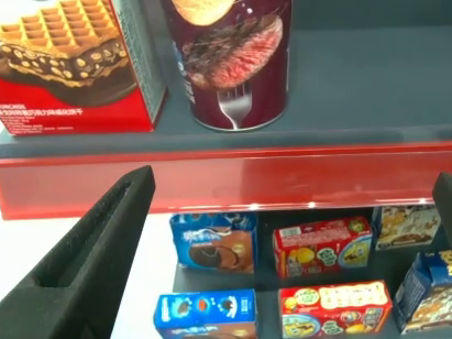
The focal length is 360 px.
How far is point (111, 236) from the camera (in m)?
0.092
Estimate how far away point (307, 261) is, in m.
0.507
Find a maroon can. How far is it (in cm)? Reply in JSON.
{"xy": [229, 32], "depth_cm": 17.8}
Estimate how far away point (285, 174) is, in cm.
22.3
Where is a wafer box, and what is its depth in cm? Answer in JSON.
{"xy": [56, 58], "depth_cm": 18.7}
